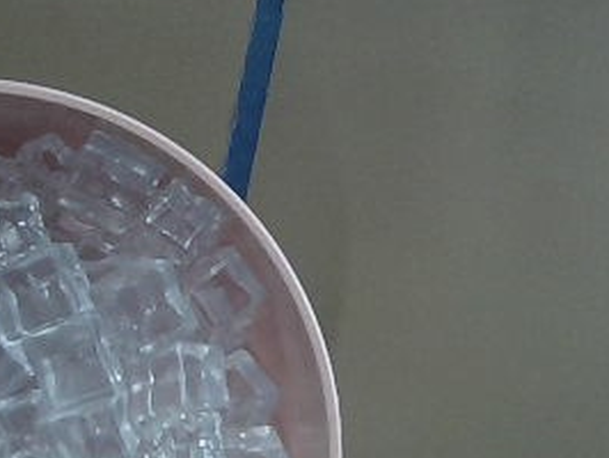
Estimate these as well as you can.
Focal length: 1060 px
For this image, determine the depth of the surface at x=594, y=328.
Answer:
I'd say 38.4 centimeters.
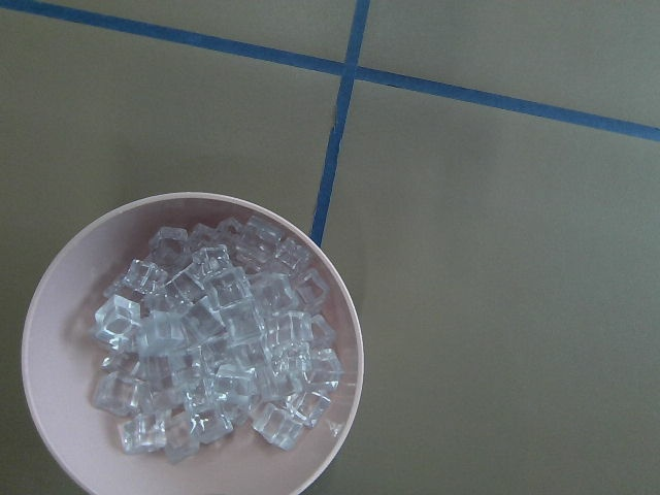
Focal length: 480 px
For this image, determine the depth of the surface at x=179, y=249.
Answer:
I'd say 32.8 centimeters.
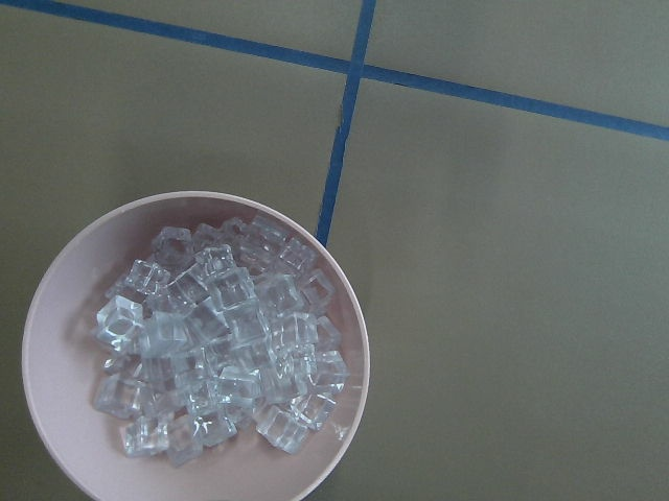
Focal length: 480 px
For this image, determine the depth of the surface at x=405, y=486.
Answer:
I'd say 38.1 centimeters.
